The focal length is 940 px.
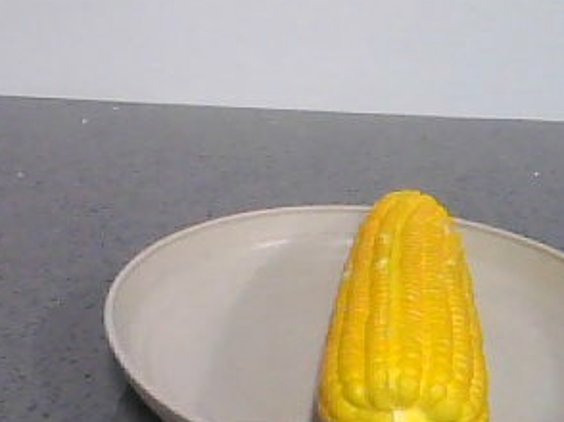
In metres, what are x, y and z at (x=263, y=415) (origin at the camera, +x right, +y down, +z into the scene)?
(-0.006, 0.066, 0.303)

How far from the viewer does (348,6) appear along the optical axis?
63.1cm

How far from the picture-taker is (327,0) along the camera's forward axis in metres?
0.630

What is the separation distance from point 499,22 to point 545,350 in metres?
0.339

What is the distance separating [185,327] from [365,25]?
341 millimetres

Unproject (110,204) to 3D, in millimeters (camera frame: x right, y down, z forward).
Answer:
(-88, -3, 486)

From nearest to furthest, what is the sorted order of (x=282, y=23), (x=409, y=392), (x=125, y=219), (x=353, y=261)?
(x=409, y=392) → (x=353, y=261) → (x=125, y=219) → (x=282, y=23)

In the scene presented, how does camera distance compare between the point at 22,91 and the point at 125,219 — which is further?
the point at 22,91

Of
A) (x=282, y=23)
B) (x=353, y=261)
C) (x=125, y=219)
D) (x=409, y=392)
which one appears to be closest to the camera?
(x=409, y=392)

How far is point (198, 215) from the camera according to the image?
1.564 feet

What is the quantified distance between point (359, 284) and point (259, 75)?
0.356 meters

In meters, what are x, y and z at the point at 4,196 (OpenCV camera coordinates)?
(-0.143, -0.007, 0.488)

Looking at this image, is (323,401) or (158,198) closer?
(323,401)

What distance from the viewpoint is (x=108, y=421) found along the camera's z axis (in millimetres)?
305

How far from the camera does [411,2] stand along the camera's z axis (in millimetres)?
629

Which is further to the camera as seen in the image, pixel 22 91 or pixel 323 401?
pixel 22 91

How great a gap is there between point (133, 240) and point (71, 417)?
0.487 ft

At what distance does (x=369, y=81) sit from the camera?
65.0 cm

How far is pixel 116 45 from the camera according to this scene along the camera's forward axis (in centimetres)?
64.4

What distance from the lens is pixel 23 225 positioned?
45.7 centimetres

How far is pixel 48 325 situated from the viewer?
366 mm

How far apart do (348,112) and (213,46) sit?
0.103 metres

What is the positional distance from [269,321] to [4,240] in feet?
0.490
